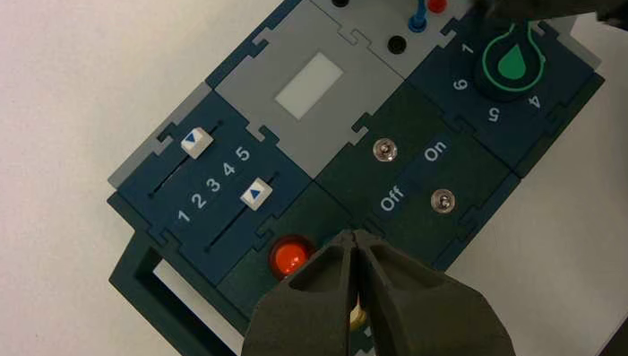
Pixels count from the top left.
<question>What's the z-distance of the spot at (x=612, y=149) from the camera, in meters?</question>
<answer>0.346 metres</answer>
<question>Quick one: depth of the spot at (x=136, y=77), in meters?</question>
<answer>0.375 metres</answer>
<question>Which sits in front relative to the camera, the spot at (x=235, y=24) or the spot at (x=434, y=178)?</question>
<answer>the spot at (x=434, y=178)</answer>
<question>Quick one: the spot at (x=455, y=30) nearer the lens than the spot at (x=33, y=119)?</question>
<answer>yes</answer>
